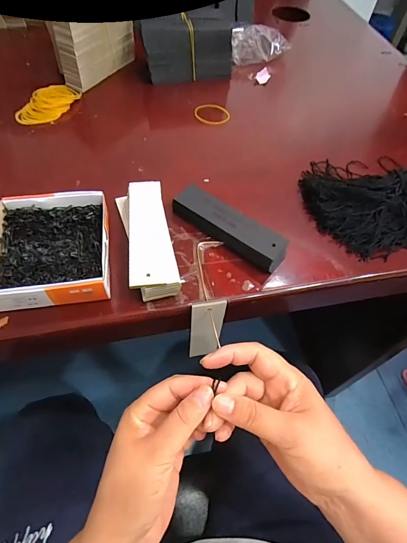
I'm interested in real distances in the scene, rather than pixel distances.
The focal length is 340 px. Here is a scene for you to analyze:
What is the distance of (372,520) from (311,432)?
0.218ft

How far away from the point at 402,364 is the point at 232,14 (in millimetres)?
1054

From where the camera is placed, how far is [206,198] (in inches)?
14.40

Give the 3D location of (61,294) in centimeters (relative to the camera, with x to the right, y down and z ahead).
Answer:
(-12.0, 1.9, 28.6)

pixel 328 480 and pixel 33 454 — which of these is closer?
pixel 328 480

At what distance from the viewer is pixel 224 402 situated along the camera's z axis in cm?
24.4

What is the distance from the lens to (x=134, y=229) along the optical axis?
324 mm

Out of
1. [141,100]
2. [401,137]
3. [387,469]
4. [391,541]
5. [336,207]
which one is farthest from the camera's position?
[387,469]

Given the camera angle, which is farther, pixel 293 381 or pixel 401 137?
pixel 401 137

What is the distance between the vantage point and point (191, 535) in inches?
19.51

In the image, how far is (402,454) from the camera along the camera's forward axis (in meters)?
0.917

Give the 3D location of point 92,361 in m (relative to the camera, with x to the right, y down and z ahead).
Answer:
(-0.323, 0.263, 0.992)

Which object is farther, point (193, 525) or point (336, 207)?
point (193, 525)

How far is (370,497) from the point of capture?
8.90 inches

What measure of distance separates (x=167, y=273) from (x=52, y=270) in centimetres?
10.6

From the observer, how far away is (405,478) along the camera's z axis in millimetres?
892

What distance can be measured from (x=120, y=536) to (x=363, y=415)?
3.116 ft

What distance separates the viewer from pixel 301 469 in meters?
0.226

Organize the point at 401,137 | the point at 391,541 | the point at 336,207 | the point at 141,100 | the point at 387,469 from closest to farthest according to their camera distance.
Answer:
1. the point at 391,541
2. the point at 336,207
3. the point at 401,137
4. the point at 141,100
5. the point at 387,469

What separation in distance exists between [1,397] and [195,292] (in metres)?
0.874

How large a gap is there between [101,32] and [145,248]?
0.366 m

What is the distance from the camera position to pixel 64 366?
98.0 cm

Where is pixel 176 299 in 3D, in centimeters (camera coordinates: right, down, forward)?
(-2.5, 2.6, 31.7)
